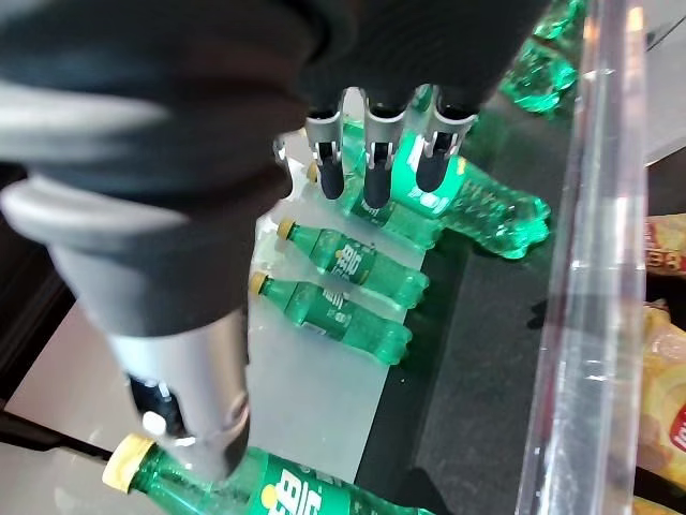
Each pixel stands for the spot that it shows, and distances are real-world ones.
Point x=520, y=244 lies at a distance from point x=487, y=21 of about 34.6 cm.
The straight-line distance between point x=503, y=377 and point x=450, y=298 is 9.0 cm.
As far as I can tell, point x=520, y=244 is 35.7 cm from the camera.
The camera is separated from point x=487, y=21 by 5.9 cm.
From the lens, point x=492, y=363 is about 32.5 cm away.
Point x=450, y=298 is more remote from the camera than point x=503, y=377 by 4.8 cm.
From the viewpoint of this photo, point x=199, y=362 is 7.1 cm away.
